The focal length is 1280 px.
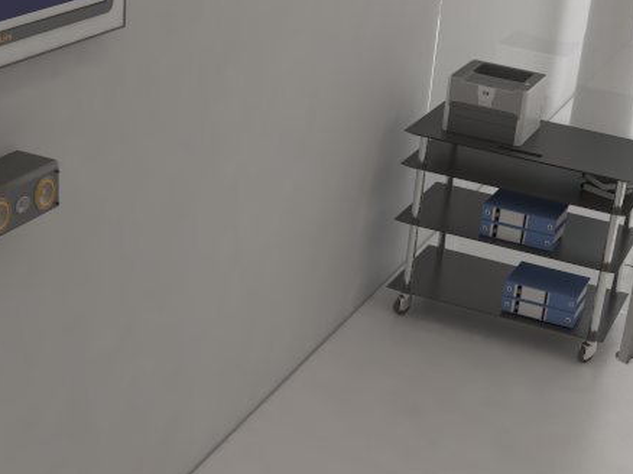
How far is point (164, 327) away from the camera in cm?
399

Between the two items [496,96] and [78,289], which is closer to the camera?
[78,289]

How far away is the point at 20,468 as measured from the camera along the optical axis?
3418mm

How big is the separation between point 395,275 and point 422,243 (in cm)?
24

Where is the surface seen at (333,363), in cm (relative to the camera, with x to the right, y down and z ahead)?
(7, 52, 522)

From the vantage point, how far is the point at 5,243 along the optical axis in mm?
3127

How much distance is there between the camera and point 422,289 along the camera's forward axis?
18.5 ft

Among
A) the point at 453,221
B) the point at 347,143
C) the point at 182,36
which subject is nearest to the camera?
the point at 182,36

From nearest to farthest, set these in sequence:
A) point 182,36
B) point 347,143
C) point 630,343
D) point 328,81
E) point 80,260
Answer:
point 630,343, point 80,260, point 182,36, point 328,81, point 347,143

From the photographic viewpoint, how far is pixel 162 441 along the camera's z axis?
4.17 m

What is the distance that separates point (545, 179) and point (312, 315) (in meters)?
1.14

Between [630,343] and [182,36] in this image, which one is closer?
[630,343]

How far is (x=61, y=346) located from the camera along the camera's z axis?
11.4 feet

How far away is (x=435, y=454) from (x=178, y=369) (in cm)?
106

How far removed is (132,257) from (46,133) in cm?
62

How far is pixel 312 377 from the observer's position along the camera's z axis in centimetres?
510

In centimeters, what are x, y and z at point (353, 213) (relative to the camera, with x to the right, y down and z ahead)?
(16, -10, 537)

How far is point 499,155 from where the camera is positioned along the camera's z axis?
562 centimetres

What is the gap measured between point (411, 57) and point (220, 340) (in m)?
1.80

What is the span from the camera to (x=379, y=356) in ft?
17.4

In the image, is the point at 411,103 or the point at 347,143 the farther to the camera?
the point at 411,103

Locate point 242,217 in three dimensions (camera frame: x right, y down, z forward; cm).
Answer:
(-25, -6, 434)

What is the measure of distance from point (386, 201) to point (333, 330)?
0.67m
